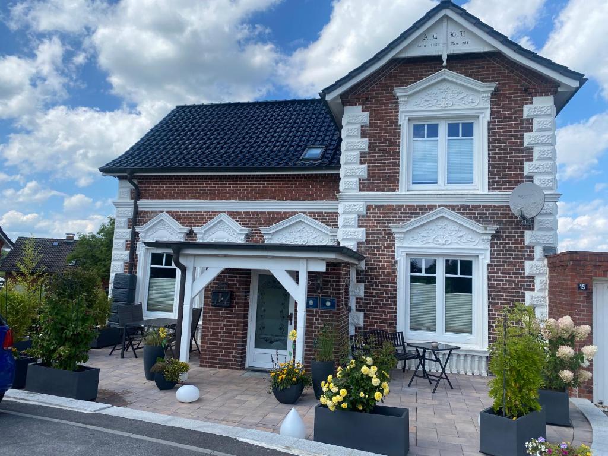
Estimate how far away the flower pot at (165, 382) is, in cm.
743.0
